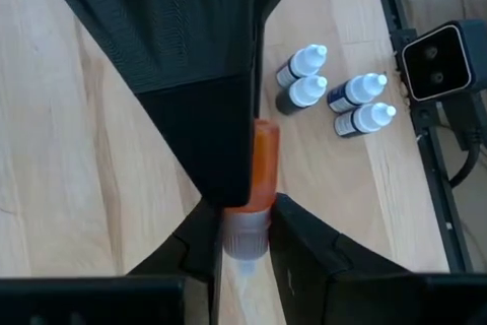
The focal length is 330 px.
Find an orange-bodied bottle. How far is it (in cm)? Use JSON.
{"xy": [261, 167], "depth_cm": 8.7}
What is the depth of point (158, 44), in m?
0.069
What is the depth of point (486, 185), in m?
0.496
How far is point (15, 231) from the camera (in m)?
0.189
